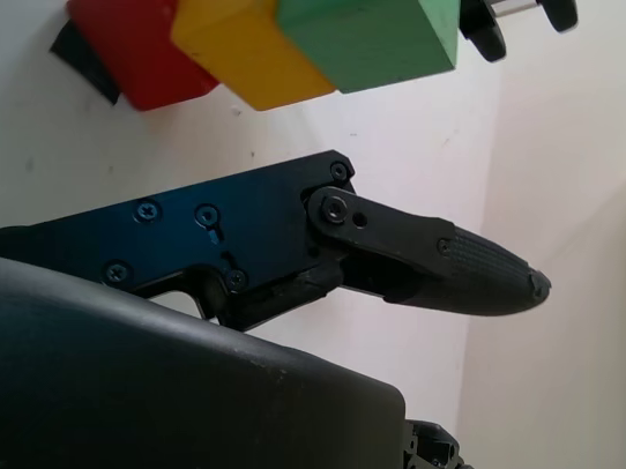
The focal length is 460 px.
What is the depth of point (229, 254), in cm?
8.5
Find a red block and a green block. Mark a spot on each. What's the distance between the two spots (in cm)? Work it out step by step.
Red block: pixel (128, 31), depth ≈ 18.2 cm
Green block: pixel (364, 43), depth ≈ 16.6 cm
Offset across the image ≈ 9.7 cm
Depth offset = 18.2 - 16.6 = 1.6 cm
Total distance = sqrt(offset across the image^2 + depth offset^2) = sqrt(9.7^2 + 1.6^2) = 9.8 cm
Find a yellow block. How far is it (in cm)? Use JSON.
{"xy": [233, 37], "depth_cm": 17.1}
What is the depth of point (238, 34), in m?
0.169
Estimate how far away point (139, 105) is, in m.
0.214
